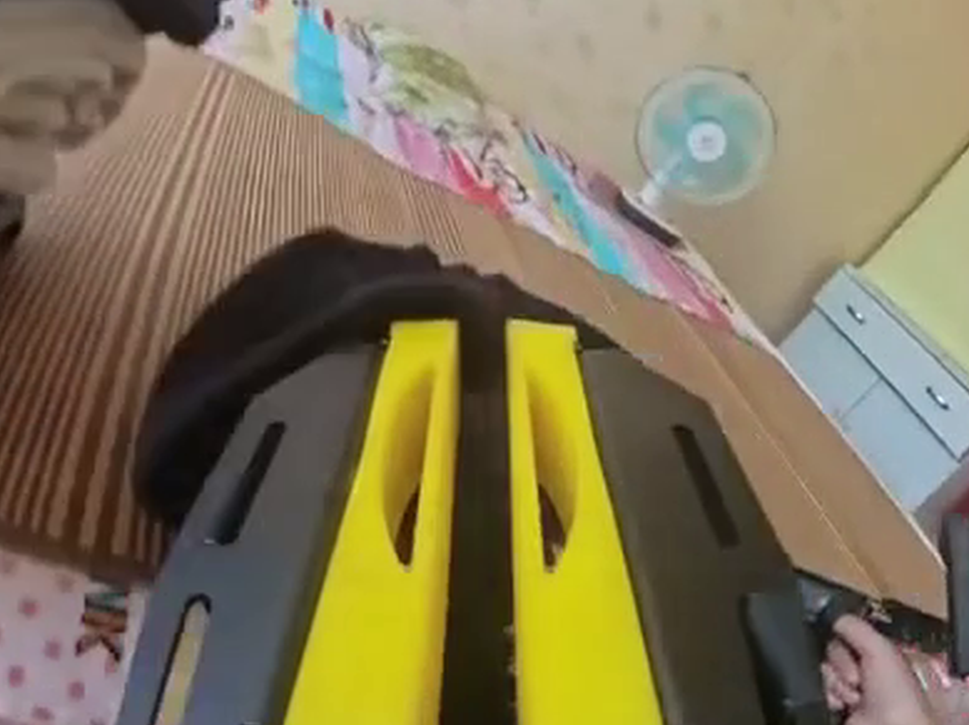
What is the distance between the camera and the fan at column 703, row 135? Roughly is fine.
6 feet
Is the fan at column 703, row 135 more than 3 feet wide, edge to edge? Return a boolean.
False
